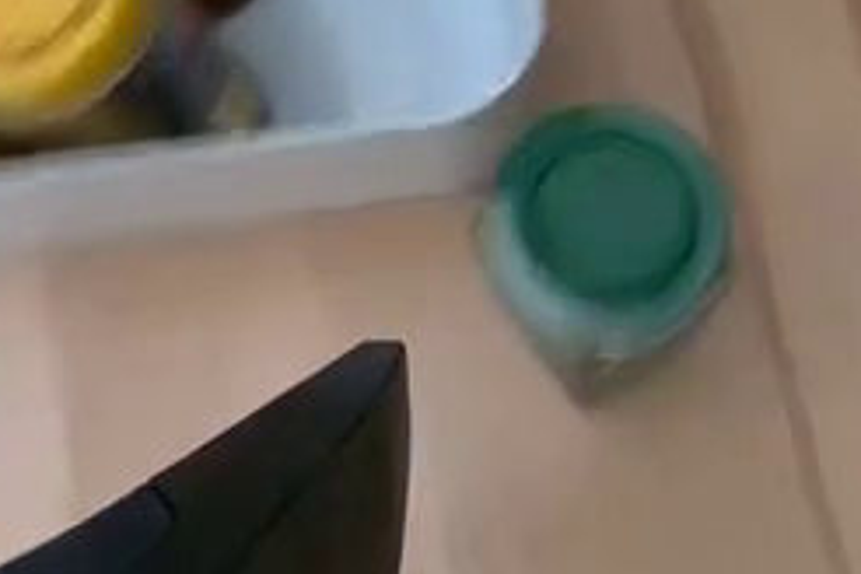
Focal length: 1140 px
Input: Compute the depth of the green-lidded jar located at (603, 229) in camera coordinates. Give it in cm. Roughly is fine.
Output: about 20 centimetres
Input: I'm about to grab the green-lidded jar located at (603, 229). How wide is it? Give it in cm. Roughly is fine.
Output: about 4 centimetres
